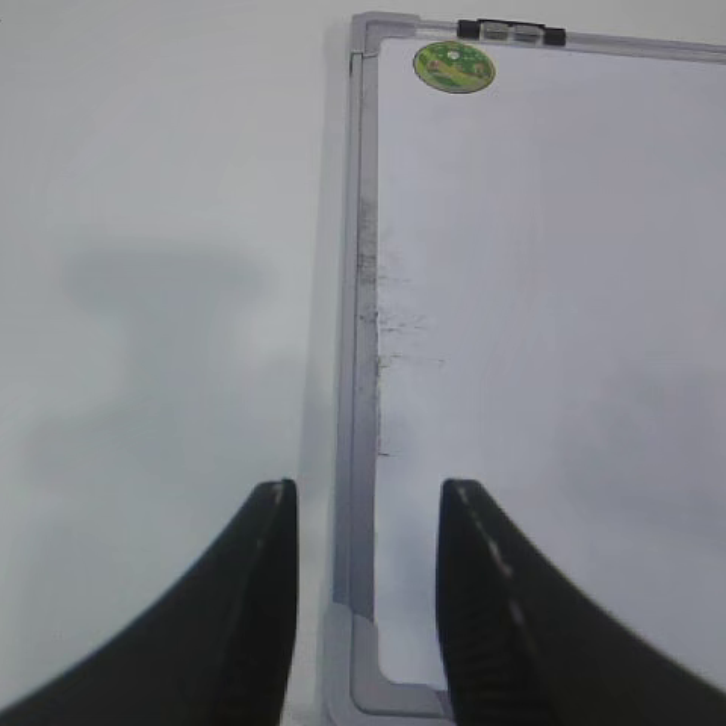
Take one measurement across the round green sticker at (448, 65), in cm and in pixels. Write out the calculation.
True size ≈ 5.3 cm
Edges: (417, 55), (491, 80)
Apparent size = √((491 − 417)² + (80 − 55)²) = 78 px
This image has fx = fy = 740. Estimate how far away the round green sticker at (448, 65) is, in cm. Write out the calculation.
Depth = focal length × true size ÷ apparent size = 740 × 5.3 ÷ 78 = 50.3 cm
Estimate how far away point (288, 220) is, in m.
0.42
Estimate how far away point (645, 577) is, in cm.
31.5
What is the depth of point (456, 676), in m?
0.10
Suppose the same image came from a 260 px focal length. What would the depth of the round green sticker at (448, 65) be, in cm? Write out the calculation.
Depth = focal length × true size ÷ apparent size = 260 × 5.3 ÷ 78 = 17.7 cm
